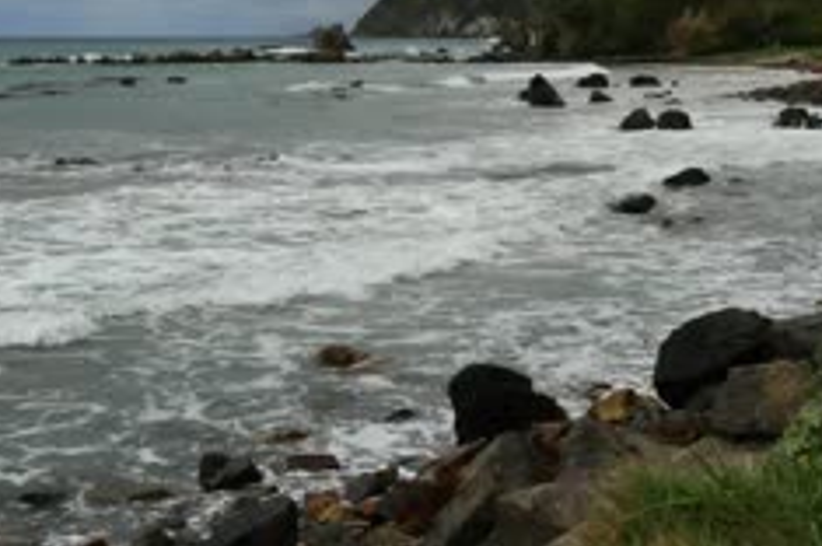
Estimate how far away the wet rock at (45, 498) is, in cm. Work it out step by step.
Opposite edges: (17, 499), (68, 496)
Actual size ≈ 34.7 cm
Size in the image = √((68 - 17)² + (499 - 496)²) = 51 px
Focal length ≈ 1370 px
Depth = focal length × actual size / size in the image = 1370 × 34.7 / 51 = 932.1 cm
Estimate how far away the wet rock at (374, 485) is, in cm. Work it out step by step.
Opposite edges: (345, 493), (398, 474)
Actual size ≈ 38.0 cm
Size in the image = √((398 - 345)² + (493 - 474)²) = 56 px
Depth = focal length × actual size / size in the image = 1370 × 38.0 / 56 = 929.6 cm
